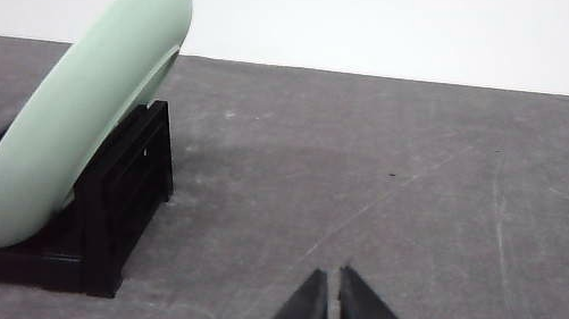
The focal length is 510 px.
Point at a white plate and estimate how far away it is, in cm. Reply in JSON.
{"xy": [111, 73], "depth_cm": 23.6}
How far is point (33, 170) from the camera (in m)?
0.229
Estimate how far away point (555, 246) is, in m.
0.390
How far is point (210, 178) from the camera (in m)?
0.428
